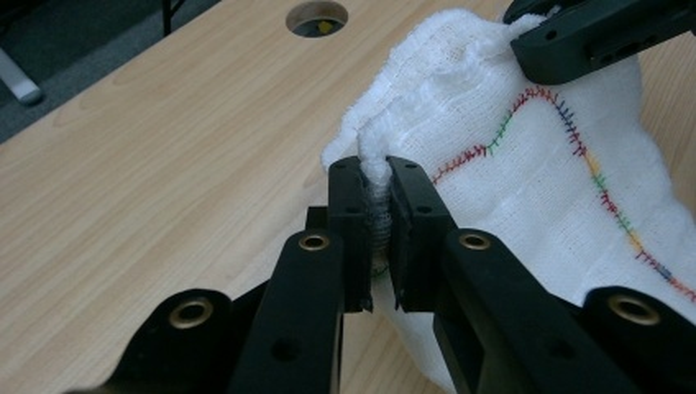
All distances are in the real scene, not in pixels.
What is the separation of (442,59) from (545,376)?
9.2cm

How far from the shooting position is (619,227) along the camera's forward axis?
13.4cm

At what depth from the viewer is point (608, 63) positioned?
99mm

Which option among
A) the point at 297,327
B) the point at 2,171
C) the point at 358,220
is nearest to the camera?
the point at 297,327

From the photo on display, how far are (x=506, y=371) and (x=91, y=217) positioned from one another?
0.22 metres

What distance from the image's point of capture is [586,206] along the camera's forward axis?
132 millimetres

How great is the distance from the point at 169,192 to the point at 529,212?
18.4cm

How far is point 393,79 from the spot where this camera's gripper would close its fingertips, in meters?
0.04

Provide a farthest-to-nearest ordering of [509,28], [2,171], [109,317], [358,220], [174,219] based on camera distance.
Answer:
1. [2,171]
2. [174,219]
3. [109,317]
4. [509,28]
5. [358,220]

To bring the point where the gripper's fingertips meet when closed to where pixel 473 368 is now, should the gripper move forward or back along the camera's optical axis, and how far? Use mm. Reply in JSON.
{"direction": "back", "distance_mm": 40}

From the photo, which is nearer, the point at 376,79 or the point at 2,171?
the point at 376,79

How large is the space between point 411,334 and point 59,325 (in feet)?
0.56

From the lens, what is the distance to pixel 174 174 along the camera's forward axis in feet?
0.69

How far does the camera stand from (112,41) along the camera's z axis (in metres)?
1.34

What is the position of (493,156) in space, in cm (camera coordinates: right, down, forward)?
(4.5, -1.3, 11.2)

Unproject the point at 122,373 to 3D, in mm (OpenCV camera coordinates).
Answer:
(-32, 25, 50)

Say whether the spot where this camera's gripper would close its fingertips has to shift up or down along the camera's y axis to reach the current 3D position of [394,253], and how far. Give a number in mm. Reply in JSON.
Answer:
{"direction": "down", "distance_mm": 19}

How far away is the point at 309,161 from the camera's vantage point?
21.1 cm

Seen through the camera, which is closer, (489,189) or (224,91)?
(489,189)

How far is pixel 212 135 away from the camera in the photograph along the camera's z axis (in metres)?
0.23

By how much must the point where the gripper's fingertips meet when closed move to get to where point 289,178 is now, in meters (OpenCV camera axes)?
(-0.038, -0.006, 0.098)

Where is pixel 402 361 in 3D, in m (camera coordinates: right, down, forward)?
(0.024, 0.071, 0.154)

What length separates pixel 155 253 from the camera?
18.5 cm

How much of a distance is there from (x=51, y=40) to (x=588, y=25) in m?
1.84

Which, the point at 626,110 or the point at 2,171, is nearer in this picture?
the point at 626,110

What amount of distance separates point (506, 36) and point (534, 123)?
0.098 ft

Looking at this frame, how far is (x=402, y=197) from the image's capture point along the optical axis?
0.09 meters
